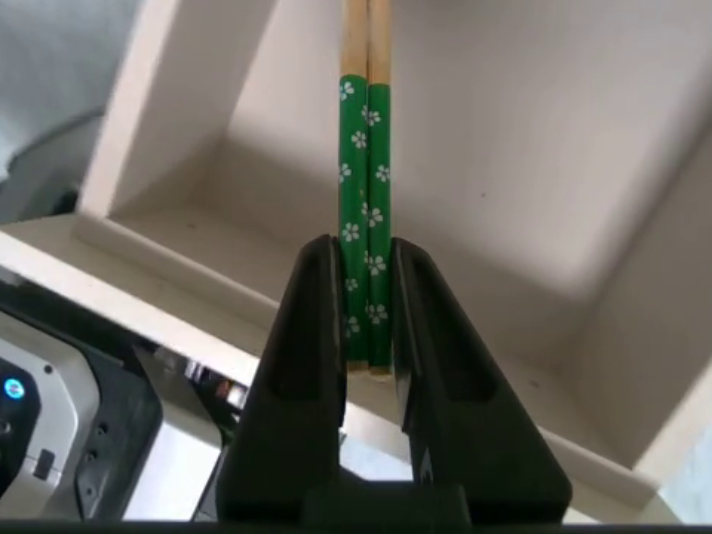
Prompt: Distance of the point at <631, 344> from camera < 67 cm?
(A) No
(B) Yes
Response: B

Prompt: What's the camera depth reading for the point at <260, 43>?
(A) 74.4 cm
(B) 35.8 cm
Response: B

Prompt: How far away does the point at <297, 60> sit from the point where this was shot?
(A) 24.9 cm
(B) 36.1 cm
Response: B

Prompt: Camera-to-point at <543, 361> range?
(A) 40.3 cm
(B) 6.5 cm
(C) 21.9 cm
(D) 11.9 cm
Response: A

